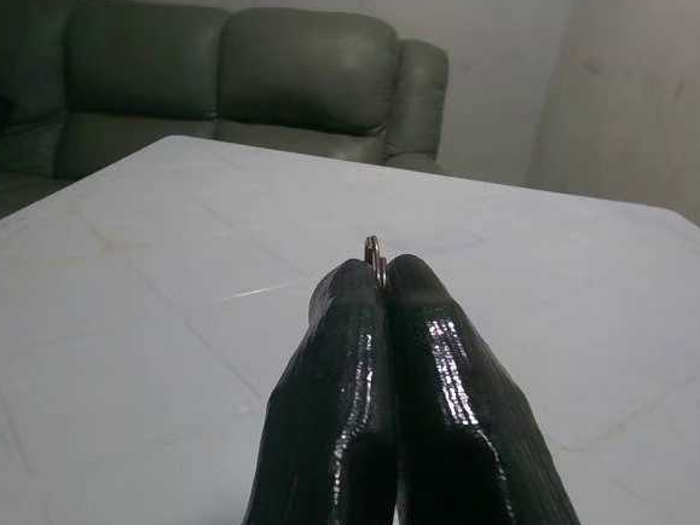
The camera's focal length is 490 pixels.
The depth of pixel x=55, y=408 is 24.2 centimetres.
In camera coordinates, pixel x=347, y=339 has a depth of 6.7 centimetres.
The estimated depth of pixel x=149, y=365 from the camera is 28.0 centimetres.
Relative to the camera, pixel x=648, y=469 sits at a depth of 25.7 centimetres.
